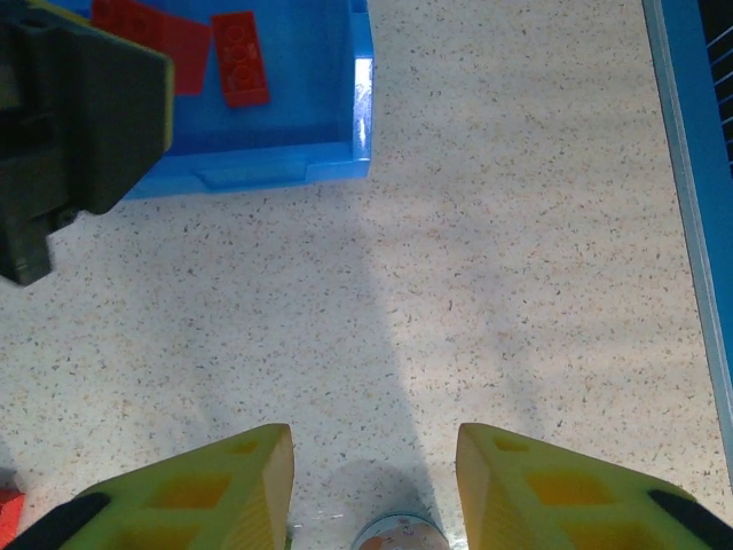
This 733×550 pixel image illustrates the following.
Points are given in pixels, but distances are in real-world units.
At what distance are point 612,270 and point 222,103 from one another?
328mm

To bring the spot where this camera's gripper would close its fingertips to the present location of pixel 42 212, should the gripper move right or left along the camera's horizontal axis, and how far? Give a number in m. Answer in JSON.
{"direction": "left", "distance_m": 0.091}

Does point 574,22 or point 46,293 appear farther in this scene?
point 574,22

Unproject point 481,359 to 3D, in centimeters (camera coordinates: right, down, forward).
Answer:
(8.4, 5.9, 33.2)

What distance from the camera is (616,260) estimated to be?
35.3 cm

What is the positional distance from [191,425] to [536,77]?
14.93 inches

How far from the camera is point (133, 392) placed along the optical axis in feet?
1.005

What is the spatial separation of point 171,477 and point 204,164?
0.794 ft

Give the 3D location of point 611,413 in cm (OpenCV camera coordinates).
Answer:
(18.3, 10.1, 33.5)

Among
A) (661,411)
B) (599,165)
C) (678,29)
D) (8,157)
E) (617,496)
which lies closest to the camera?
(617,496)

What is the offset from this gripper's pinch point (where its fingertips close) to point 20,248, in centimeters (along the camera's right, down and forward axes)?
(-9.5, -4.3, 2.7)

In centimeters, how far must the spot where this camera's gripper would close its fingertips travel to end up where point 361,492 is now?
24.6

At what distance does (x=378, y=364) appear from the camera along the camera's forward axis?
0.324 metres

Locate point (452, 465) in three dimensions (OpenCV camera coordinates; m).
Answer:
(0.061, 0.133, 0.319)

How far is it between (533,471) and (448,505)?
28.0 cm

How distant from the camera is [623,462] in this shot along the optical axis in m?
0.331

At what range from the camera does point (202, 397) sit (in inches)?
12.21

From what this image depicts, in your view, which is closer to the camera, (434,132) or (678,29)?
(434,132)

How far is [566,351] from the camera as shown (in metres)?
0.339

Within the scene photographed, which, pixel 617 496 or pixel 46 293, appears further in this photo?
pixel 46 293

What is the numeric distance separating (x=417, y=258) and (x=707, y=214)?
250mm

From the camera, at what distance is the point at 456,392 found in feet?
1.072

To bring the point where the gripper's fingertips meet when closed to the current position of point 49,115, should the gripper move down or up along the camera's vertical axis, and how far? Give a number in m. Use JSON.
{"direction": "up", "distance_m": 0.080}

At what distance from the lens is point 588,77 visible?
374 millimetres

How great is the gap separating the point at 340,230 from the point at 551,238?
16.5 cm

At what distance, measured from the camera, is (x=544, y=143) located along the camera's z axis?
14.21 inches

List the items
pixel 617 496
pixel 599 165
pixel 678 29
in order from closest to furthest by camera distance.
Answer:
pixel 617 496
pixel 599 165
pixel 678 29
